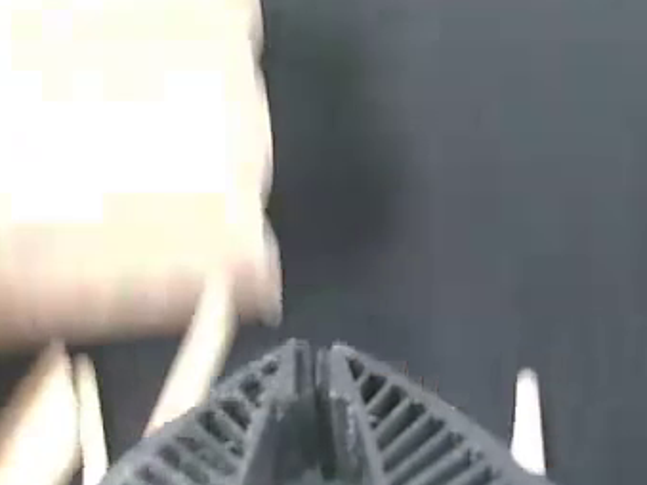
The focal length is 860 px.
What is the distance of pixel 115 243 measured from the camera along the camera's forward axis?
24.2cm

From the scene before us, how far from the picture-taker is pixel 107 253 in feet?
0.795

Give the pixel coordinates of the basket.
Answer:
[18,46]

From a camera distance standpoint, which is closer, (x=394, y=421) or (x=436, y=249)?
(x=394, y=421)

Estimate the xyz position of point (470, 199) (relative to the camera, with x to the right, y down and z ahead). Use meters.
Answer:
(0.046, -0.013, 0.269)

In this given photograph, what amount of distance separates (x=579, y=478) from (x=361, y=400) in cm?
11.4

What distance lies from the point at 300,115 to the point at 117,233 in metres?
0.088

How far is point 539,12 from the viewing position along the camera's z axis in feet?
1.032

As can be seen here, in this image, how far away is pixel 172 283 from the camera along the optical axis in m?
0.251

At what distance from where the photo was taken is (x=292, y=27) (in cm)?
32.9

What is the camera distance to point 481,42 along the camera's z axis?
1.015 feet

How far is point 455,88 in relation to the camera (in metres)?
0.299

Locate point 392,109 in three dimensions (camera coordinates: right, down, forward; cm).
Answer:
(2.4, -4.6, 29.7)

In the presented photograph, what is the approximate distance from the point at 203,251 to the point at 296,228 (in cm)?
3.5

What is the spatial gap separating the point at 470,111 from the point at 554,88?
3.0 cm

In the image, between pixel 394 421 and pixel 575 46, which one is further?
pixel 575 46

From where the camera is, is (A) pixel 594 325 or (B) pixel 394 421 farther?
(A) pixel 594 325

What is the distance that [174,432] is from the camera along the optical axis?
0.362 ft
